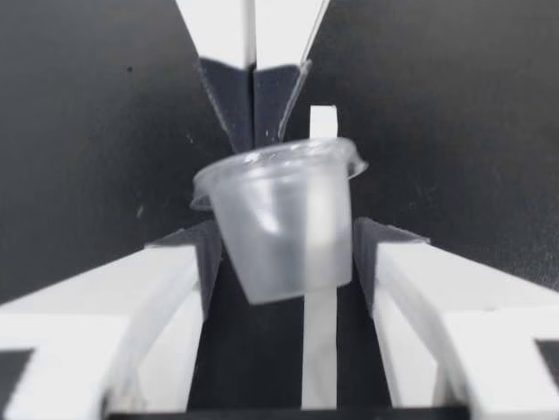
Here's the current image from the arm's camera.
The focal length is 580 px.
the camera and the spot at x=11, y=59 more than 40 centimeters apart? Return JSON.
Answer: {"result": false}
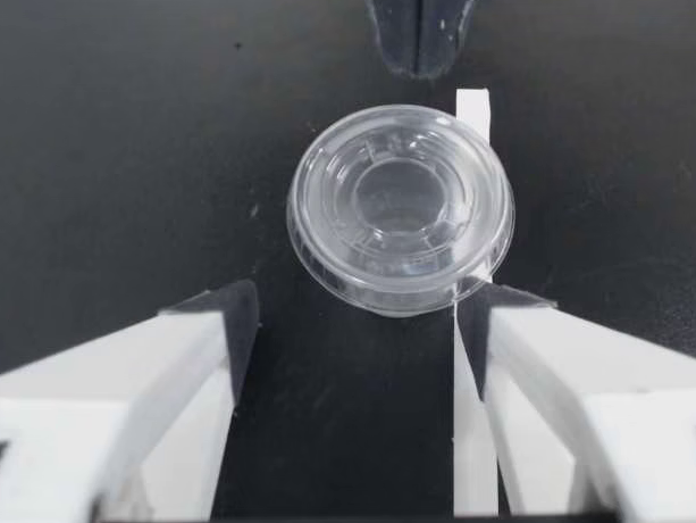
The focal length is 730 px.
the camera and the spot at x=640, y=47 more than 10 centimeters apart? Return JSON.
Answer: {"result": true}
